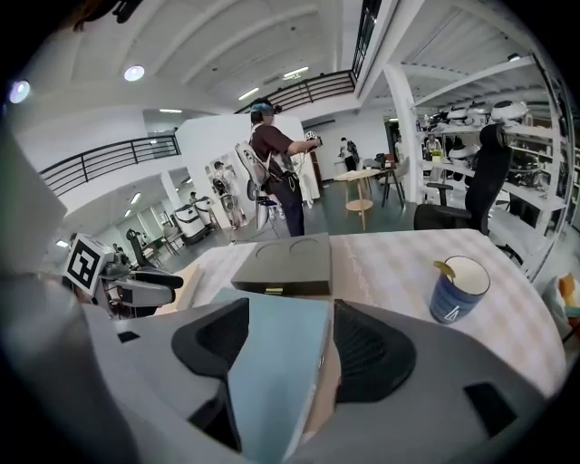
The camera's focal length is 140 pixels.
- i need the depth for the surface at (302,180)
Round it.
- 10 feet
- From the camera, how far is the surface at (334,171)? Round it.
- 16 feet
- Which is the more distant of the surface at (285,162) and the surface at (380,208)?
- the surface at (380,208)
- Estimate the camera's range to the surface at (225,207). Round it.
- 11 feet
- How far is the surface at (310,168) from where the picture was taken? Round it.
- 10 feet
